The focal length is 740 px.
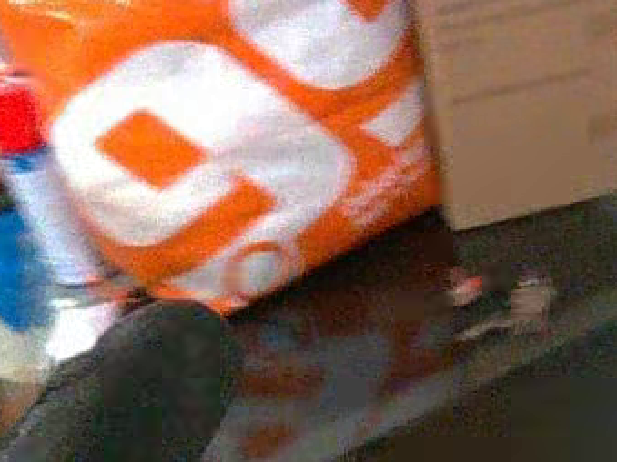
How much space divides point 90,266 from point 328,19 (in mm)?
306

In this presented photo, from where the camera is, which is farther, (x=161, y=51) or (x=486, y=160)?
(x=486, y=160)

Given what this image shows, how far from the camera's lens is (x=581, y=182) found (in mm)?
638

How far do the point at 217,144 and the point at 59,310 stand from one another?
235 mm

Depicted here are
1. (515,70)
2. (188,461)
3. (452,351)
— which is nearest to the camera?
(188,461)

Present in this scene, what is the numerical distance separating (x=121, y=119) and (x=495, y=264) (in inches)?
11.80

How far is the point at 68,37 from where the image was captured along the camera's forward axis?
54.2cm

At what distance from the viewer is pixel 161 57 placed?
544 mm

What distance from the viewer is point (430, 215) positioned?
68.0 cm

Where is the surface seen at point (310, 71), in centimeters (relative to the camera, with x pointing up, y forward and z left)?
(11.7, 56.9, -0.3)

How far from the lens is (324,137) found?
0.590 meters

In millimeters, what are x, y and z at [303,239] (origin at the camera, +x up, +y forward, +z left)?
(-7, 608, 4)

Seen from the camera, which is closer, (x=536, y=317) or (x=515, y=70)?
(x=536, y=317)

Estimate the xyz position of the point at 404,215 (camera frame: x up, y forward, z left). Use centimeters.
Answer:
(1.3, 65.6, -8.4)

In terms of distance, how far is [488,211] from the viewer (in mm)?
641

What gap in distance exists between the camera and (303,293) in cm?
62.7

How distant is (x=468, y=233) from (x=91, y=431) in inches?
23.35

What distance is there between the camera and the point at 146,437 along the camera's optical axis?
7.7 cm

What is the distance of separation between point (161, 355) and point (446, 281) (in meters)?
0.518

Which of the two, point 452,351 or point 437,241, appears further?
point 437,241

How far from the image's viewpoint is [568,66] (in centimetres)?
59.2

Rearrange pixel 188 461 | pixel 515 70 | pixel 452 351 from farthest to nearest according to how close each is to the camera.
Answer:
pixel 515 70 → pixel 452 351 → pixel 188 461

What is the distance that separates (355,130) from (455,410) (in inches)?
9.39
